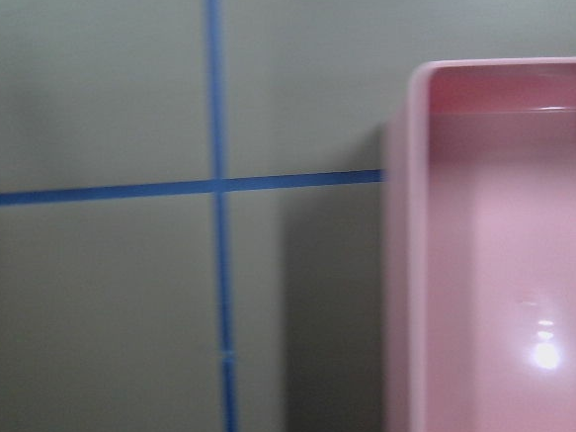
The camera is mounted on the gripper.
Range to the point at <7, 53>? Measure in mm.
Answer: Approximately 357 mm
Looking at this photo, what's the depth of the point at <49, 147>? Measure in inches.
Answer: Approximately 14.2 in
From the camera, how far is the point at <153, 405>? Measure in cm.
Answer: Approximately 36.7 cm
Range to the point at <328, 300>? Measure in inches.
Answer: Approximately 14.6 in
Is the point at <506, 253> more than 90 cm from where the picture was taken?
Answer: No
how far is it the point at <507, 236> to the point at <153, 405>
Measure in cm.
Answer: Approximately 31.6 cm
